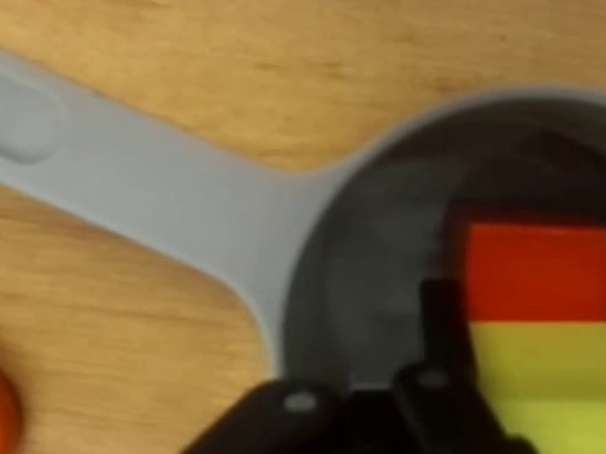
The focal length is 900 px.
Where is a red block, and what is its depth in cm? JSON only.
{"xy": [541, 273], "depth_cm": 16.9}
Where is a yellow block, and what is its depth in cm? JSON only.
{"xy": [590, 415], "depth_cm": 14.0}
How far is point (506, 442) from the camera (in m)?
0.104
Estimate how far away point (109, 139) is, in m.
0.193
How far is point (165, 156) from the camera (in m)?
0.194
